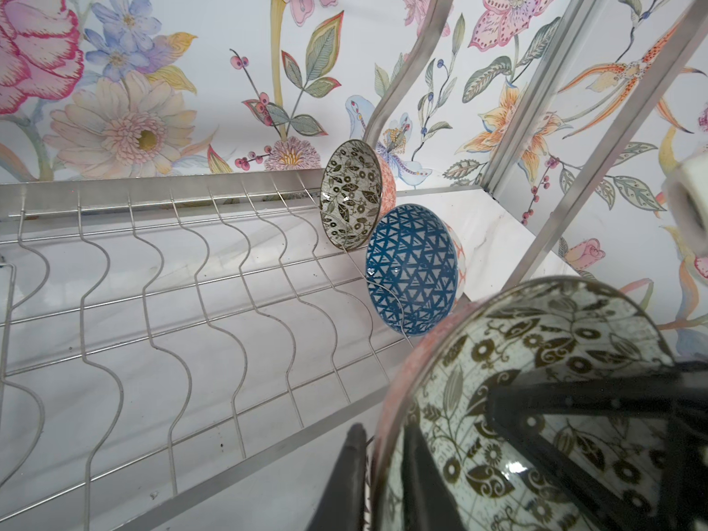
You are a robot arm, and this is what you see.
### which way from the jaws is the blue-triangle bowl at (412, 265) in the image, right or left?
Right

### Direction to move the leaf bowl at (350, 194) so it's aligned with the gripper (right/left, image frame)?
Right

